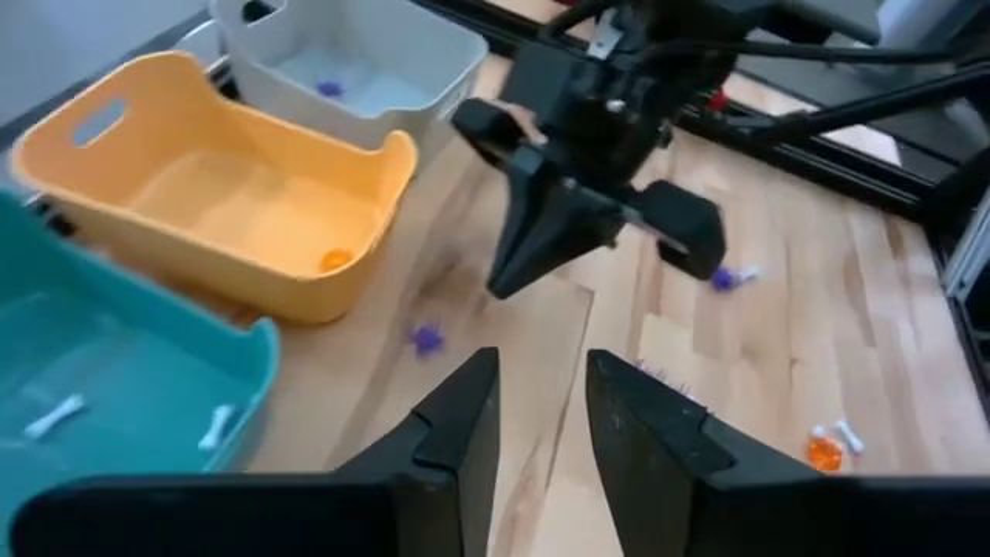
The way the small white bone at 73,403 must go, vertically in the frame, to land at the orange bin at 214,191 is up.
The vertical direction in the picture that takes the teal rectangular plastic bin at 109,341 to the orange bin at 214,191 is up.
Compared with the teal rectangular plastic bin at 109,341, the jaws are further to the right in the image.
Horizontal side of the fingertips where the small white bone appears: left
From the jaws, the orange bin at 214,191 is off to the left as seen in the photo.
